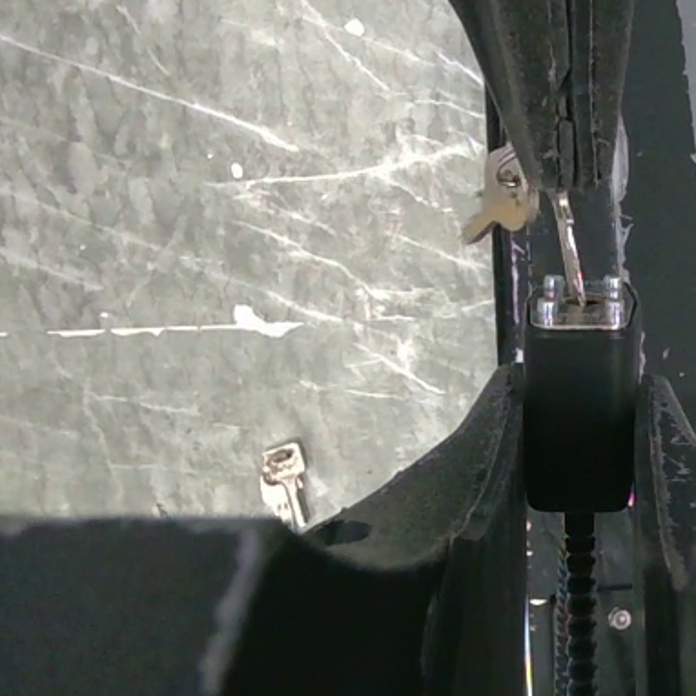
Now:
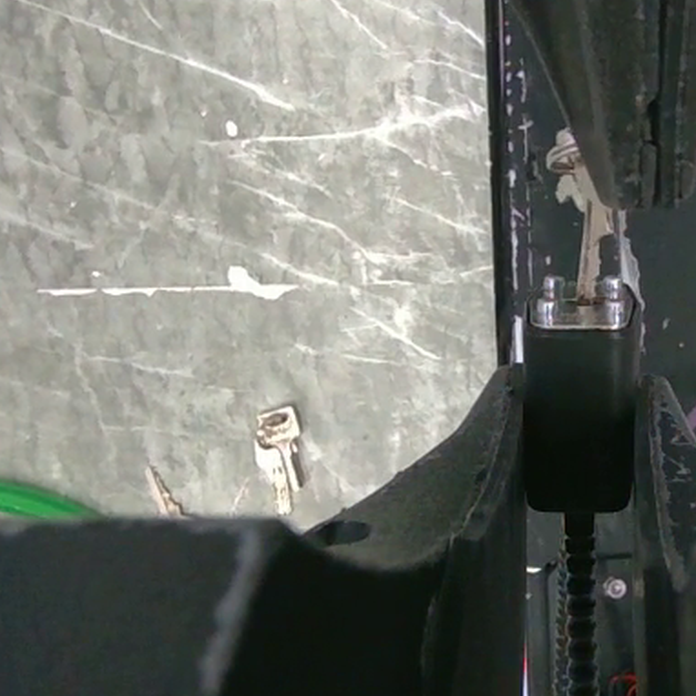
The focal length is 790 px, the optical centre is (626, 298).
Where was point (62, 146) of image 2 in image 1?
[73, 191]
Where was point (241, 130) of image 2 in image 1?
[246, 171]
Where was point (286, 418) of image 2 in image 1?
[291, 454]
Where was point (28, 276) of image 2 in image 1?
[38, 318]
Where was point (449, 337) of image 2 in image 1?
[452, 371]
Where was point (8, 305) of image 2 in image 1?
[18, 347]
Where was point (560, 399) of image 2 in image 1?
on the gripper
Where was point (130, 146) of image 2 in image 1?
[138, 189]
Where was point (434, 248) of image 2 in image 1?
[436, 283]
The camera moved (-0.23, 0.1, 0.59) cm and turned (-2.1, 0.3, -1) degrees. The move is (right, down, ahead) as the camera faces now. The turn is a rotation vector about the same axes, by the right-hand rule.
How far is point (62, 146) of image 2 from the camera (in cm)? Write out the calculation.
Same point in image 1: (73, 191)
Lens distortion: too large to triangulate
Estimated depth ≈ 38.6 cm
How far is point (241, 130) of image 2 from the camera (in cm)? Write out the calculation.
Same point in image 1: (246, 171)
Lens distortion: small
Corrected for the turn = (246, 171) rotated by (2.1, -0.3, 1) degrees = (241, 134)
Shift in y = 134 − 130 = 4 px, too small to triangulate
Estimated depth ≈ 41.0 cm
